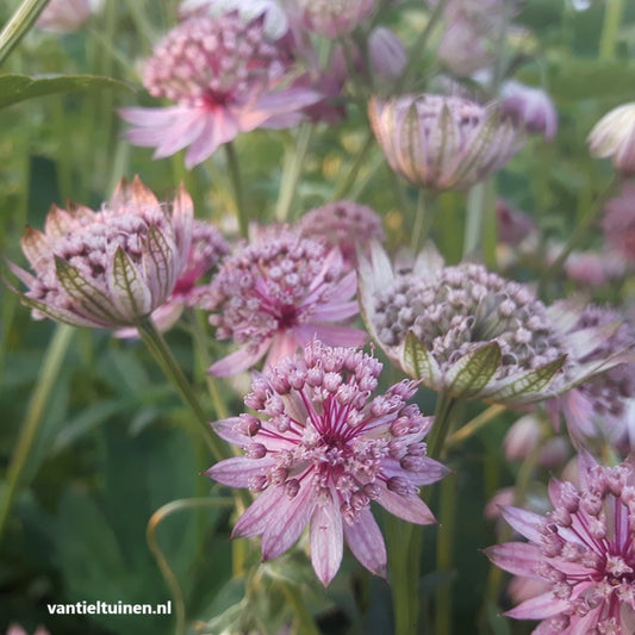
<question>Give the 3D distance separating the pink petal @ (327, 541) and the astrantia flower @ (474, 331). (in inches)</question>
<answer>1.6 inches</answer>
<question>depth from camera for the astrantia flower @ (474, 331)
(in inches)</question>
<answer>6.3 inches</answer>
<question>How much does the astrantia flower @ (474, 331) measure along its longest side (inches)?</question>
<answer>1.4 inches</answer>
